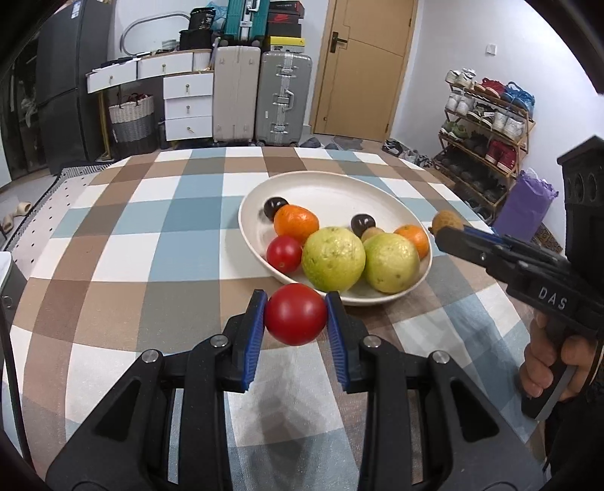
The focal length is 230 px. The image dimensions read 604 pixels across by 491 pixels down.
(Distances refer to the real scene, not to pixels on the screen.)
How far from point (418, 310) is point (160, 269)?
0.761 feet

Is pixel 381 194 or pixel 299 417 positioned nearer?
pixel 299 417

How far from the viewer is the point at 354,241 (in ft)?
0.54

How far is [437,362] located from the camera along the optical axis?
62 mm

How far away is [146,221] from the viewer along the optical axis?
0.22 metres

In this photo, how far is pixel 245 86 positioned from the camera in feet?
4.08

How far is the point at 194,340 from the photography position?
0.455ft

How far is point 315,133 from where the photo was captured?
2058mm

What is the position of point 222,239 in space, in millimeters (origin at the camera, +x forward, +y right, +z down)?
(218, -71, 2)

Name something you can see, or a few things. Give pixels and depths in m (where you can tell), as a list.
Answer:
- red tomato (295, 319): 0.102 m
- white bowl (340, 193): 0.298 m
- shoe rack (487, 125)

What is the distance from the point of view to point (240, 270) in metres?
0.19

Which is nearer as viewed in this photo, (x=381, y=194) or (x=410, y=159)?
(x=381, y=194)

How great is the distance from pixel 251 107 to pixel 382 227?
4.728 ft

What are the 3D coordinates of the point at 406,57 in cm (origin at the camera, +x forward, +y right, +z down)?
(160.6, 111.1, -180.4)

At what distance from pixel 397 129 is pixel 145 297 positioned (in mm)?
2613

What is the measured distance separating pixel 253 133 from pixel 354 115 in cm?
112.1

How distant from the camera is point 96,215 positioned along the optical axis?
0.701 feet

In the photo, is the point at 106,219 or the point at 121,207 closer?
the point at 106,219
